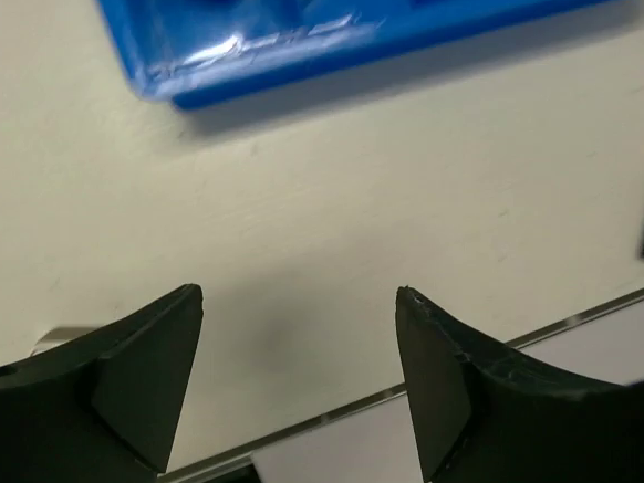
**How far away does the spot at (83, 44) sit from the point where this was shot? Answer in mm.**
264 mm

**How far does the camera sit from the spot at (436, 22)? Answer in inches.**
8.3 in

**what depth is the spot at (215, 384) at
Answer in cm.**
31.5 cm

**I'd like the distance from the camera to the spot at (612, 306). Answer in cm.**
35.5 cm

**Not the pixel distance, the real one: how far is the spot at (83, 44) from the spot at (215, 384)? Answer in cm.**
24.2 cm

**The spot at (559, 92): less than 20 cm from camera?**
no

